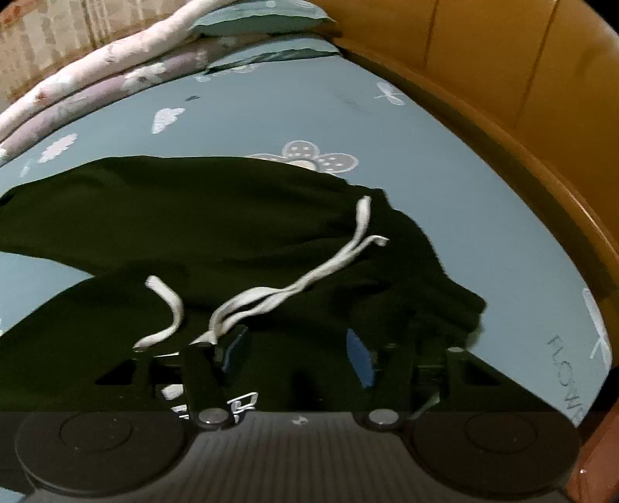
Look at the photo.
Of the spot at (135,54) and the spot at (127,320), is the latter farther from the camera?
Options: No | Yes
No
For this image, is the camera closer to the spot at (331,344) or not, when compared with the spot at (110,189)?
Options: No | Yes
Yes
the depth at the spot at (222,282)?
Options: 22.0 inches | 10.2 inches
10.2 inches
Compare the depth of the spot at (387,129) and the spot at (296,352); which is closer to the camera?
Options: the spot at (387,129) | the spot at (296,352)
the spot at (296,352)
